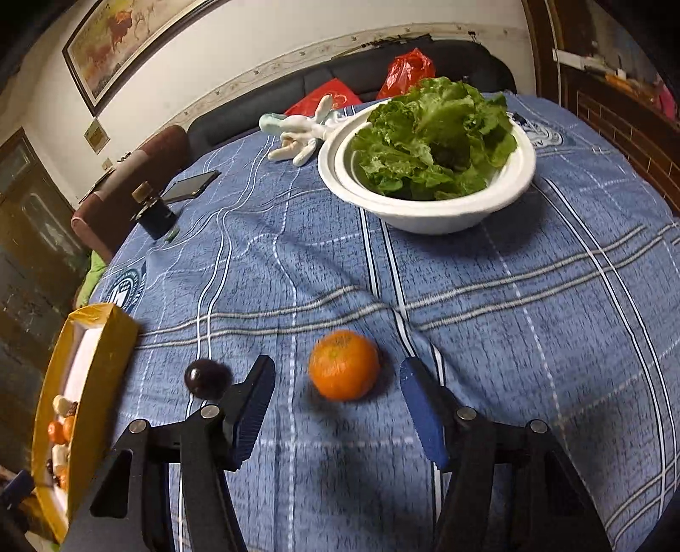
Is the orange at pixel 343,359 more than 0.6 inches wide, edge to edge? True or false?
True.
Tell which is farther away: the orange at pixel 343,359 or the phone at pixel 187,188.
The phone.
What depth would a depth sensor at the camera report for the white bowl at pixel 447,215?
4.5 inches.
